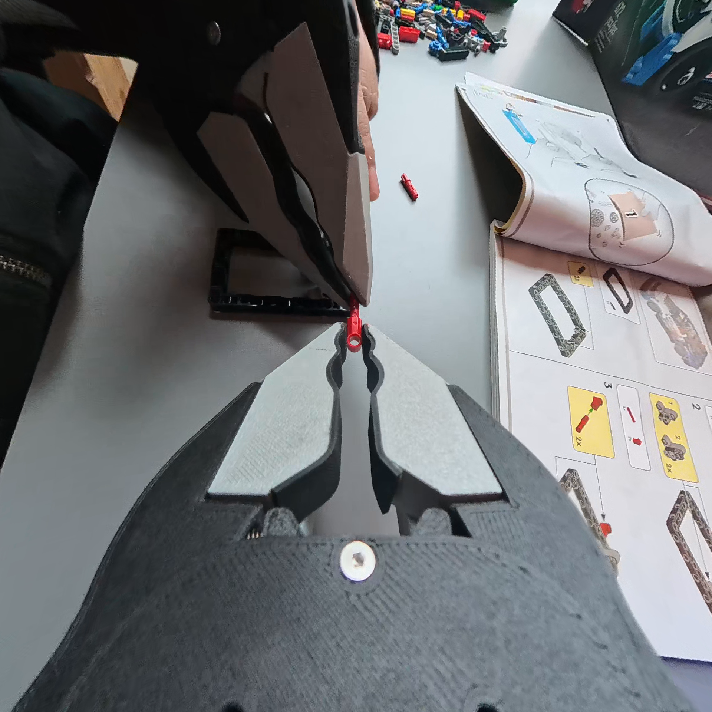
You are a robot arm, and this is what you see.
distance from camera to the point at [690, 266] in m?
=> Around 0.238 m
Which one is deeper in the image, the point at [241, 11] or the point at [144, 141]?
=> The point at [144, 141]
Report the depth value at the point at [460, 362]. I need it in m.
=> Around 0.198 m
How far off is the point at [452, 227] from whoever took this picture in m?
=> Around 0.241 m
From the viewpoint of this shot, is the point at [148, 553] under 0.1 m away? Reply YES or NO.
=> YES
